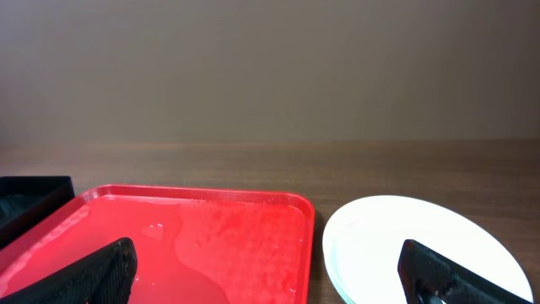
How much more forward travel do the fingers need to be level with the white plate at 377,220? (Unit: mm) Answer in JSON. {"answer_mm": 207}
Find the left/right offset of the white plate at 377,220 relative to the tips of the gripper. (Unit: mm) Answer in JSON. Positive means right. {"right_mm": 138}
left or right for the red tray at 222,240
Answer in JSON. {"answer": "left"}
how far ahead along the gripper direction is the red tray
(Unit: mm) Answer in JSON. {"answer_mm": 205}
